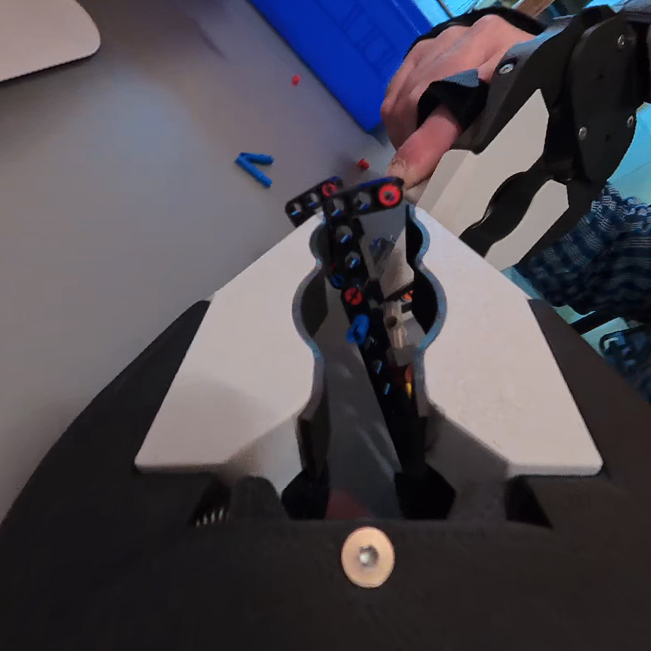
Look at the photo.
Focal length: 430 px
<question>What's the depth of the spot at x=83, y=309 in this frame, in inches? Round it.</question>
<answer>Approx. 6 in</answer>
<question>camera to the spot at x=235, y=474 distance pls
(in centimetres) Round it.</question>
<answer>Approx. 7 cm</answer>
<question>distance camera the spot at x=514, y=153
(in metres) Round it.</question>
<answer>Approx. 0.16 m</answer>
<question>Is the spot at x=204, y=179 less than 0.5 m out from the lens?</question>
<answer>Yes</answer>
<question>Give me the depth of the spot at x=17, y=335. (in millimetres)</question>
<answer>Approx. 136 mm</answer>
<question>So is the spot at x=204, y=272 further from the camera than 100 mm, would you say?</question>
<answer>Yes</answer>
